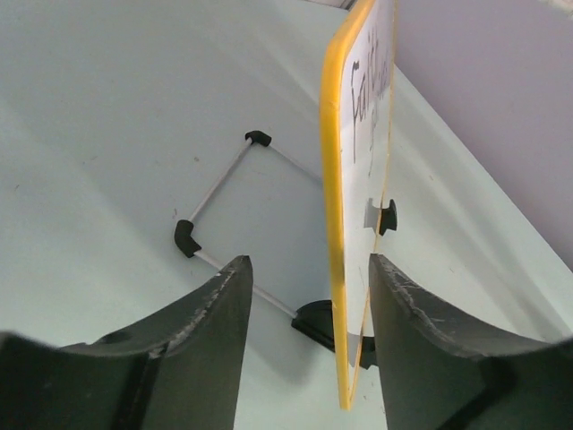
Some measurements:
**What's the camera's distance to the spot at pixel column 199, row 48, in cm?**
40.3 cm.

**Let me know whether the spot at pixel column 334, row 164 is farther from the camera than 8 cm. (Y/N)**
Y.

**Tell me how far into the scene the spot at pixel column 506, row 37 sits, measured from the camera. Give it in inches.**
25.9 in.

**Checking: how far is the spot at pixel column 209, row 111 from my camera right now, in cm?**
35.6 cm.

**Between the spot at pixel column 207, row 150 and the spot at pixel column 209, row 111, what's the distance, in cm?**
5.1 cm.

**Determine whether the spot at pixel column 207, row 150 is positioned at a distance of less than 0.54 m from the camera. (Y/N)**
Y.

